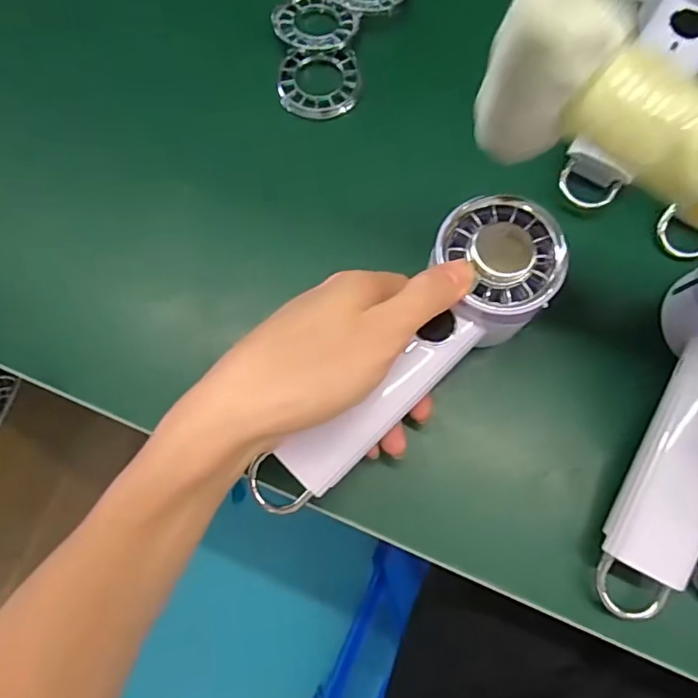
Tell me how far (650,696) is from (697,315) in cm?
24.6

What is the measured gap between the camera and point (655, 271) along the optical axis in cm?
31.4

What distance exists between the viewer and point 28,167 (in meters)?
0.669

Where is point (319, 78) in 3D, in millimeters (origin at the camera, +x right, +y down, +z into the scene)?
(-20, -181, 360)

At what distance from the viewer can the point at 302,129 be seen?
824 mm

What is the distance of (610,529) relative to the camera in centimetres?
26.2

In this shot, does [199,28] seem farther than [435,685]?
Yes

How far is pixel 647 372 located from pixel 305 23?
319mm

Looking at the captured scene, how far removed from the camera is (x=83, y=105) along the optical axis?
0.696 m

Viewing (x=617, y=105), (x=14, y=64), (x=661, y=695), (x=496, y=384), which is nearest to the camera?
(x=617, y=105)

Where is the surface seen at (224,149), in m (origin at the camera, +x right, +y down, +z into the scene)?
(-0.185, -0.297, 0.801)

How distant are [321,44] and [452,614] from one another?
0.404 m

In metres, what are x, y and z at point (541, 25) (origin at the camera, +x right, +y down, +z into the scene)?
(0.061, -0.102, 0.168)

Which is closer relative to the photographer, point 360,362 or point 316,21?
point 360,362

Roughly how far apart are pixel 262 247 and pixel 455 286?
2.111 feet

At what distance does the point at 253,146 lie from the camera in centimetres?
81.5

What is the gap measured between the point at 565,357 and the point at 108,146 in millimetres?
664

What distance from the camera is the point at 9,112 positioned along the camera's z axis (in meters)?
0.650

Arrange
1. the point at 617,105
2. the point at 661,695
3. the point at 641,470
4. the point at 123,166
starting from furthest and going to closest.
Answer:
the point at 123,166 → the point at 661,695 → the point at 641,470 → the point at 617,105

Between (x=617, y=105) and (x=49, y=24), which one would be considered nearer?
(x=617, y=105)

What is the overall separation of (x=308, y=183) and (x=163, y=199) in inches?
8.58

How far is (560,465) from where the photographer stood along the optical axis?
29.0 cm

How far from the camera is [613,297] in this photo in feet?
1.029
